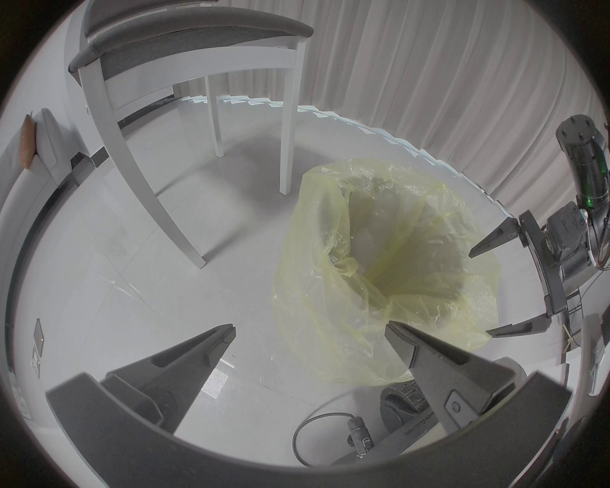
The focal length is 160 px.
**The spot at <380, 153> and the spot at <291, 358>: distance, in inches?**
40.8 inches

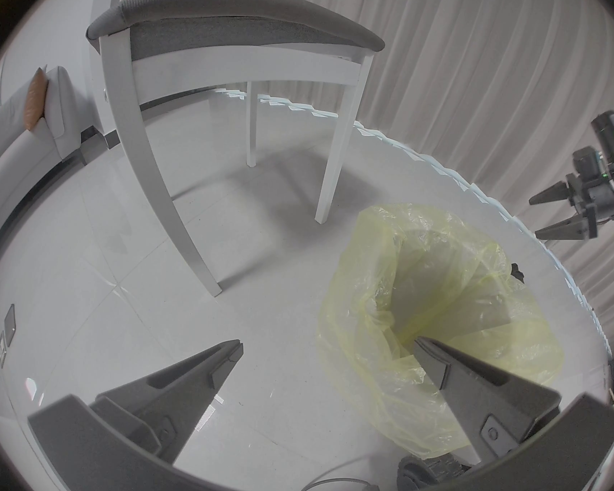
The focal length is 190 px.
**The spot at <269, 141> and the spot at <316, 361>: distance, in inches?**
35.8 inches

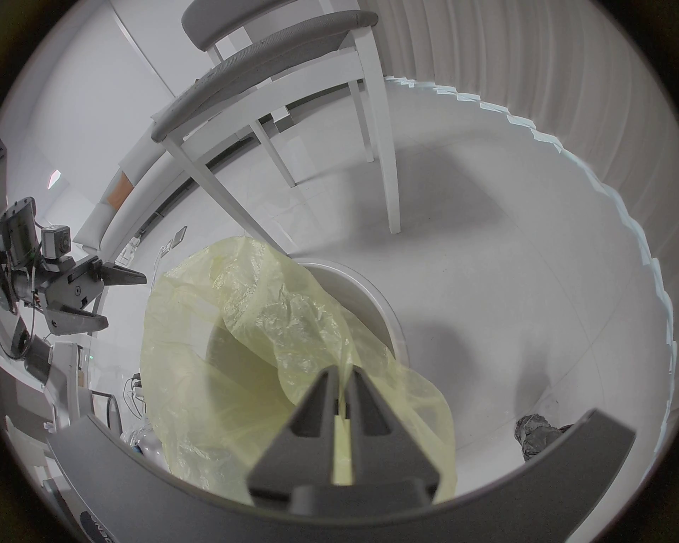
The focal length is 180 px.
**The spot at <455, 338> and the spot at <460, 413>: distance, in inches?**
5.7 inches

